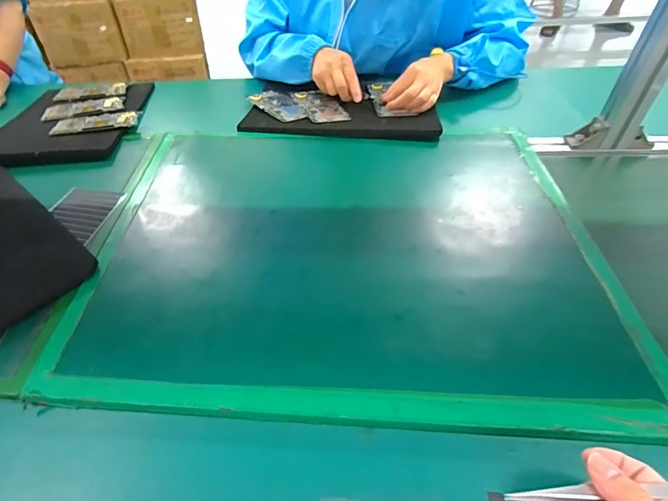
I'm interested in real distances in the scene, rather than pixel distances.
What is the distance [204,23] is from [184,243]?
996 millimetres

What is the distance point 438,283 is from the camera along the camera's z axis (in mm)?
481

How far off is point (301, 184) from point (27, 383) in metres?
0.424

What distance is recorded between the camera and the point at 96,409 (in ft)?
1.173

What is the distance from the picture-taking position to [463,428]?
36.7cm

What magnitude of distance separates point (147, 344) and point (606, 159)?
713 millimetres

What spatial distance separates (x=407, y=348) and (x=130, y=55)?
1.302 meters

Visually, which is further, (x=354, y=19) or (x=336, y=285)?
(x=354, y=19)

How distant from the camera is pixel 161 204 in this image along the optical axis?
0.570 m

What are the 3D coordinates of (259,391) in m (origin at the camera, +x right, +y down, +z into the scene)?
(-0.071, 0.132, 0.377)

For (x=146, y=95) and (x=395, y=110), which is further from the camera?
(x=146, y=95)

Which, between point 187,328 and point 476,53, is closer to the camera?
point 187,328

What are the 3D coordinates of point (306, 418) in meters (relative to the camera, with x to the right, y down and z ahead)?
(-0.026, 0.150, 0.366)

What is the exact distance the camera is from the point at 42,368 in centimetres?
37.4

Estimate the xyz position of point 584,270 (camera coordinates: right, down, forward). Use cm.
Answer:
(26.6, 2.2, 48.6)

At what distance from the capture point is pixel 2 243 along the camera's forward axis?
0.469 m

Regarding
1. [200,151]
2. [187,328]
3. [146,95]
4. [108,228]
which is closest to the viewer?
[187,328]

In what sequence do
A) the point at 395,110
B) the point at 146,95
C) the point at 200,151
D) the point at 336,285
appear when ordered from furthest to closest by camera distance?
the point at 146,95 > the point at 395,110 > the point at 200,151 > the point at 336,285

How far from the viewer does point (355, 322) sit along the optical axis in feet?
1.449

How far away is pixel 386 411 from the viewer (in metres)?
0.369

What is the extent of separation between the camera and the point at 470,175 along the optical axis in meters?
0.624

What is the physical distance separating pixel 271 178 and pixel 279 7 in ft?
1.332

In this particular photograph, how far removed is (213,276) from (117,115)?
0.425 metres
